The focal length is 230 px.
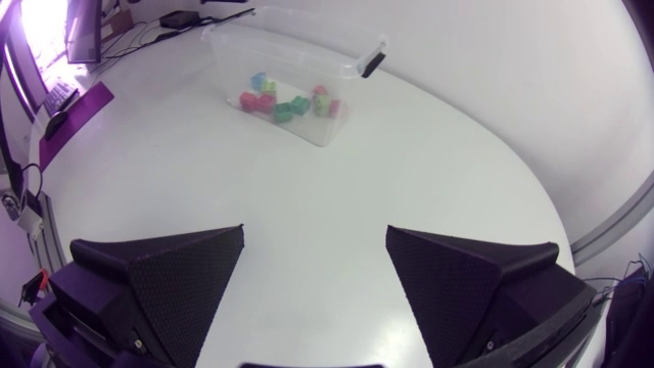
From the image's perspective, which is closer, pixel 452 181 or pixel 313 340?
pixel 313 340

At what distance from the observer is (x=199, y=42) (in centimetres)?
66.4

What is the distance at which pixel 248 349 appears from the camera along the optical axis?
0.21m

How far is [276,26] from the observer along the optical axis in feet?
1.39

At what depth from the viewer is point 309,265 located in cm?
28.8

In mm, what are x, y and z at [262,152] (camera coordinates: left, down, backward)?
(96, -33, -390)

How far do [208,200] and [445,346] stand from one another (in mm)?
345

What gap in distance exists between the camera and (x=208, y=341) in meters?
0.21

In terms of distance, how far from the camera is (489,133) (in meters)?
0.51

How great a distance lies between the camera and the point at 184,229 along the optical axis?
294 mm

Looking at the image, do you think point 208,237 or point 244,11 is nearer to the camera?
point 208,237

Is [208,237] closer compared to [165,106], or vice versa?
[208,237]

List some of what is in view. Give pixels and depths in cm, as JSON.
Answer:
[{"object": "distant container", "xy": [308, 53], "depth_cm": 26.0}]

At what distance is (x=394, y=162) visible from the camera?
1.331ft

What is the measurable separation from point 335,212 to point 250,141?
0.644ft

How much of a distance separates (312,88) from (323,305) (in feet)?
0.95

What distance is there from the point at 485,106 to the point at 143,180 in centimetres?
81.9

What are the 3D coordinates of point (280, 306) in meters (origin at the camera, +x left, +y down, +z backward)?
(0.046, 0.166, -0.252)
